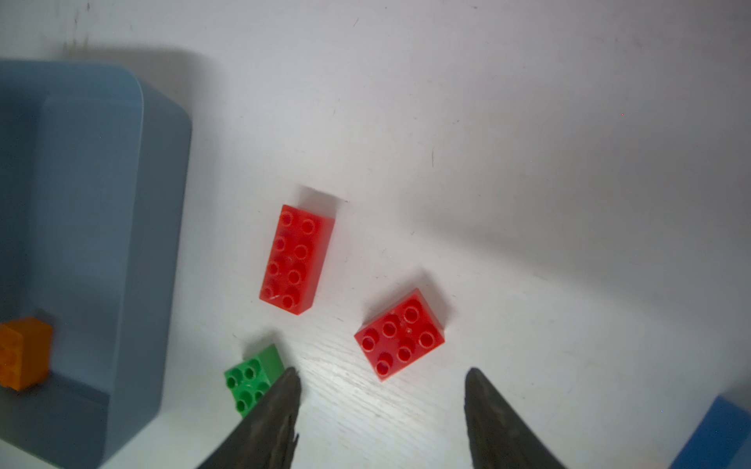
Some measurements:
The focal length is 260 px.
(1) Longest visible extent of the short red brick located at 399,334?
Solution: 5.0 cm or so.
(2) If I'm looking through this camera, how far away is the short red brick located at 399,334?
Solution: 16.1 cm.
